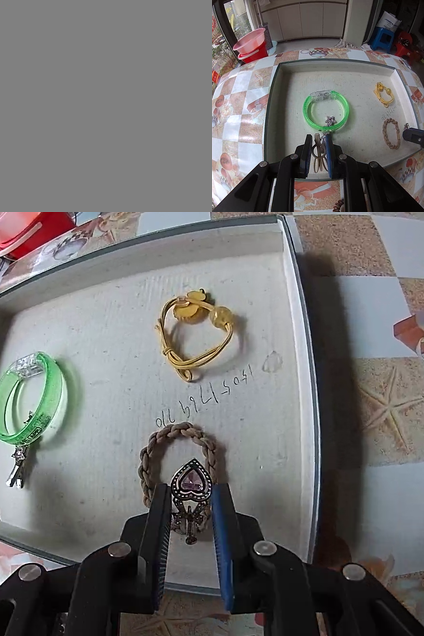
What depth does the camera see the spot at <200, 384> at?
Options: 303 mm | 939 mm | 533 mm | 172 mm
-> 172 mm
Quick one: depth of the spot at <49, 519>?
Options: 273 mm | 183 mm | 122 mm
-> 183 mm
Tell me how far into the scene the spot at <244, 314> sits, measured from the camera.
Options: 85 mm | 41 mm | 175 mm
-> 175 mm
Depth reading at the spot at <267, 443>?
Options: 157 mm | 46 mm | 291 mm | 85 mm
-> 157 mm
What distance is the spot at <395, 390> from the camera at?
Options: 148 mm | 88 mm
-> 148 mm
